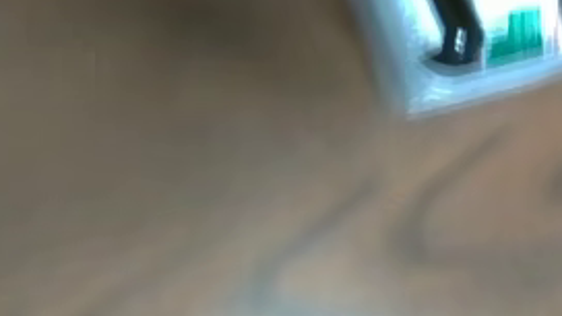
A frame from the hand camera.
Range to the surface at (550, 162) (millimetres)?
~395 millimetres
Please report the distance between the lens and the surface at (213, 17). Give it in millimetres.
~403 millimetres
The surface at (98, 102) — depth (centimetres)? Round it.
~39 centimetres
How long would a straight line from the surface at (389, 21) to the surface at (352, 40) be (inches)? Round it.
~2 inches
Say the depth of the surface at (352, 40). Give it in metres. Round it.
~0.40 metres
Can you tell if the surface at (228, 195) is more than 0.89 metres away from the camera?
no
